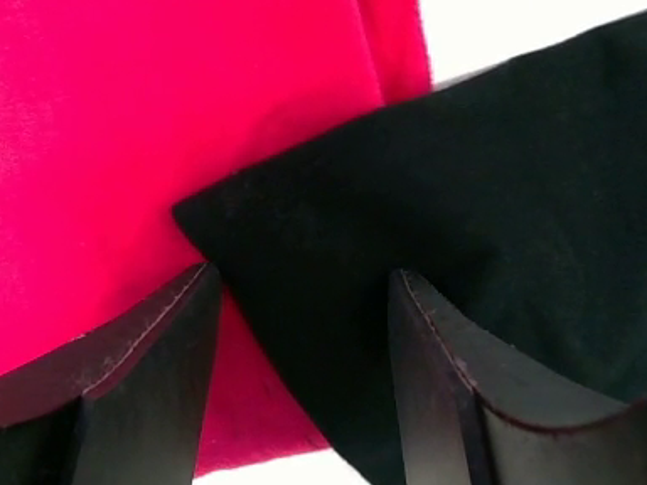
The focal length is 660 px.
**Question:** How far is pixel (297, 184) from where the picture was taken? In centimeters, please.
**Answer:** 13.5 cm

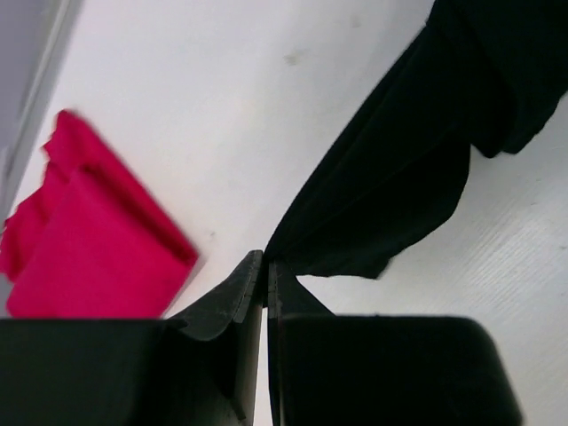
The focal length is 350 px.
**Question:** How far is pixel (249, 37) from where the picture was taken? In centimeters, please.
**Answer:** 32.4 cm

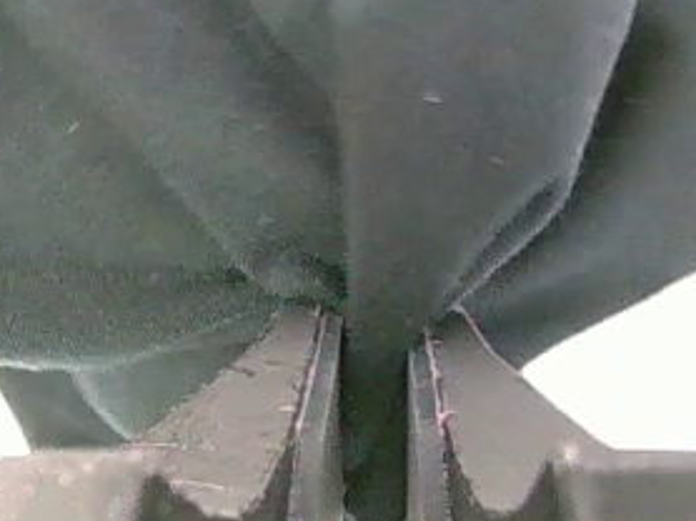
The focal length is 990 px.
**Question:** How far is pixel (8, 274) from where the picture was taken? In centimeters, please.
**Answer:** 15.4 cm

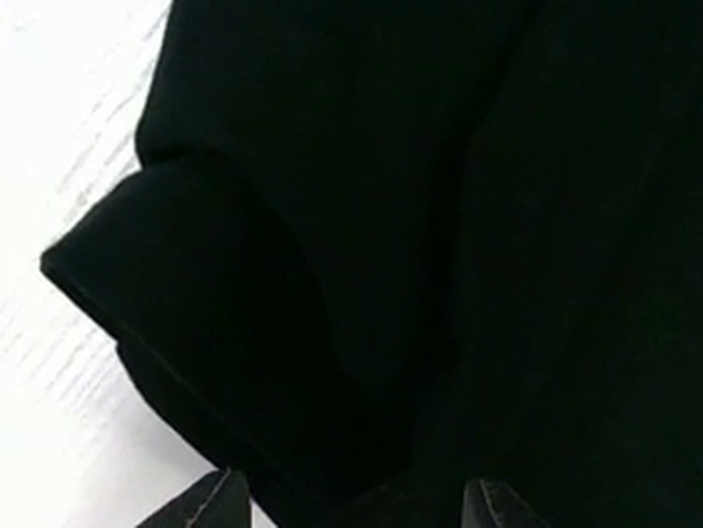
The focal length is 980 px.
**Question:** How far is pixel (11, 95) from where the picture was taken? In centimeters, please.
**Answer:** 23.2 cm

